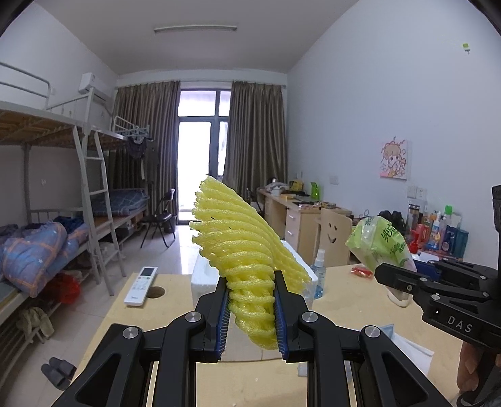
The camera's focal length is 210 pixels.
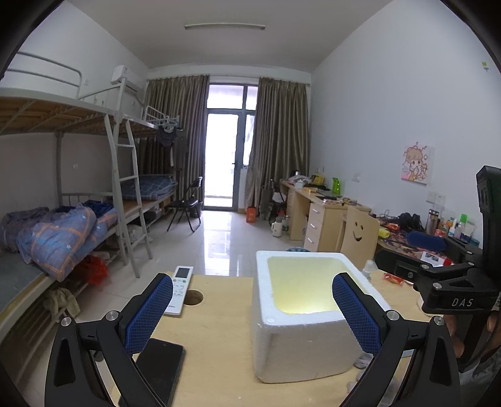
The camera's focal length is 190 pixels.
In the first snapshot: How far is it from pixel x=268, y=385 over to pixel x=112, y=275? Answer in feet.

7.0

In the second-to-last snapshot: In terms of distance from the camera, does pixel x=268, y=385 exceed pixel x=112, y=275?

No.

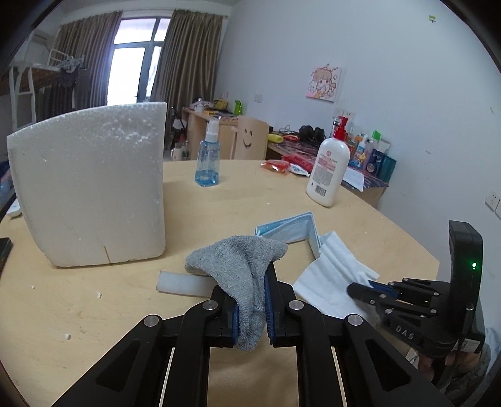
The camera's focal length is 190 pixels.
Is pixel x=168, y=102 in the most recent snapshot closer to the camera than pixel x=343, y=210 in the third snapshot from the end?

No.

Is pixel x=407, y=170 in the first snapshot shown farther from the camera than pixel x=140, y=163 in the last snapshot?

Yes.

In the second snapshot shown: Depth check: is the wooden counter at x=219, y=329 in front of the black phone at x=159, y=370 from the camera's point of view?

No.

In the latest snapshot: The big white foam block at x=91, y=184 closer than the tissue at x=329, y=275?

Yes.

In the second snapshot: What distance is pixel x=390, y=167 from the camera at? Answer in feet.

4.5

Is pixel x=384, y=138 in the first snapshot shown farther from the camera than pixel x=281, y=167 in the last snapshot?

Yes.

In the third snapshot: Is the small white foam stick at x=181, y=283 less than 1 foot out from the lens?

Yes.

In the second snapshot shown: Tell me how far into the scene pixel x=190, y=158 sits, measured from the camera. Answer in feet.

10.9

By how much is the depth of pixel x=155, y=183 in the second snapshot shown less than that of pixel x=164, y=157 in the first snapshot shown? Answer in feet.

1.8

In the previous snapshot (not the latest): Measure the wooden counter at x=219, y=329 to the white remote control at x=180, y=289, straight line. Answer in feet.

0.5

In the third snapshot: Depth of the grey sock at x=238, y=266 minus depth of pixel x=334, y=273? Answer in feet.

-0.4

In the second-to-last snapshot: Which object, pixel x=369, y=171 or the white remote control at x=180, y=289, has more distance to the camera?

pixel x=369, y=171

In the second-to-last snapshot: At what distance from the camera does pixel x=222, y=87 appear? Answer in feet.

10.4

